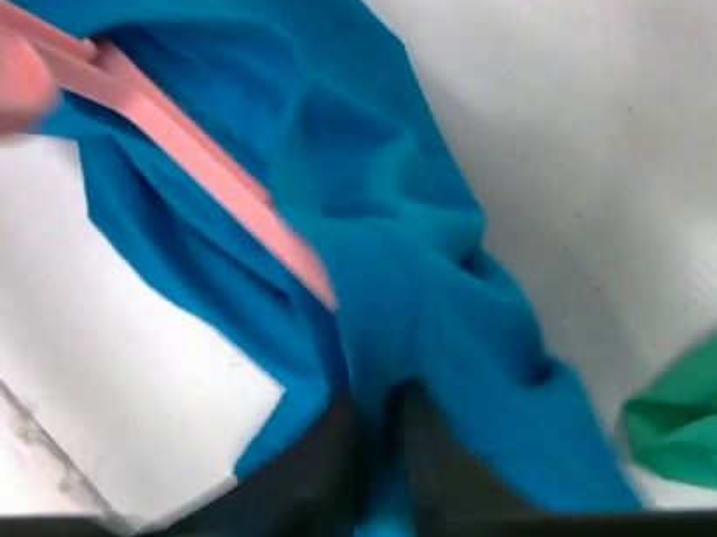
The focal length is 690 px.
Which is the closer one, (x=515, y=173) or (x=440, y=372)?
(x=440, y=372)

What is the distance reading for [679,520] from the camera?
0.108ft

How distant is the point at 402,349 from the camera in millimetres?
150

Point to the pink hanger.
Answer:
(194, 163)

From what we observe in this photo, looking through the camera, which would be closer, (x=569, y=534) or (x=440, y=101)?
(x=569, y=534)

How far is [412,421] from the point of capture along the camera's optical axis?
0.378 feet

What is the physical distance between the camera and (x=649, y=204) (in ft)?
0.98

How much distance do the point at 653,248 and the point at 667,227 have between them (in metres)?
0.01

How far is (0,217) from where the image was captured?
0.37 metres

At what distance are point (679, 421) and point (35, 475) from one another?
1.010 ft

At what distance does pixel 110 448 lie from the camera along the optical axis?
0.34 meters

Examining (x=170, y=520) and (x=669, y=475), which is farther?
(x=170, y=520)

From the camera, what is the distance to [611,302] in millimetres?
300

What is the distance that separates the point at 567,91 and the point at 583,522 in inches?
12.07

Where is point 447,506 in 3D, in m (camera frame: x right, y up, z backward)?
(0.010, -0.028, -0.079)

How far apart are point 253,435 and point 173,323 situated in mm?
68

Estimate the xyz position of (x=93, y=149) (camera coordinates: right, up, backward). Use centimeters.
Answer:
(-12.3, 5.5, -33.3)

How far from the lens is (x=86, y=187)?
1.126ft
